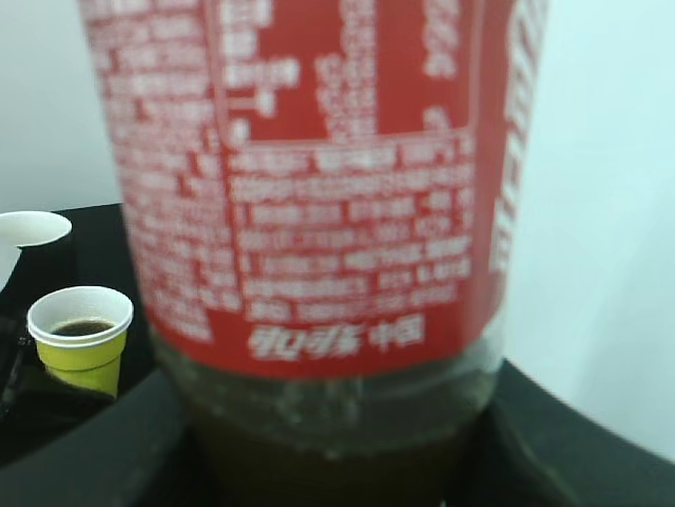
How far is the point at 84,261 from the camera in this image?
711mm

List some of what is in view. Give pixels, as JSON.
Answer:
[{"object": "yellow cup", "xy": [79, 343]}]
